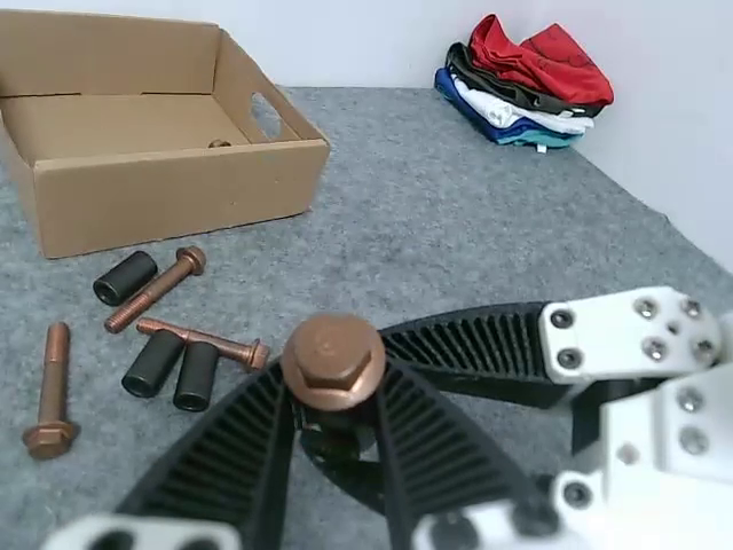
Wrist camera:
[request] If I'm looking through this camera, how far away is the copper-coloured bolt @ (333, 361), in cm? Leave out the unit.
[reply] 10.5
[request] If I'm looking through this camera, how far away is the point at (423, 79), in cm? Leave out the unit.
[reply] 69.1
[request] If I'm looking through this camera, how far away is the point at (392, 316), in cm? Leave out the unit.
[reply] 37.0
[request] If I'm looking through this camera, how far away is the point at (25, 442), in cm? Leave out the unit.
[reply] 22.8
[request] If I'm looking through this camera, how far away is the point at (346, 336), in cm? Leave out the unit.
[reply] 10.9
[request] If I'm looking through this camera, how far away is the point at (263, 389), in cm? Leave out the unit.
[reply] 11.0
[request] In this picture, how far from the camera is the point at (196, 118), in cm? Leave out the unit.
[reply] 46.3
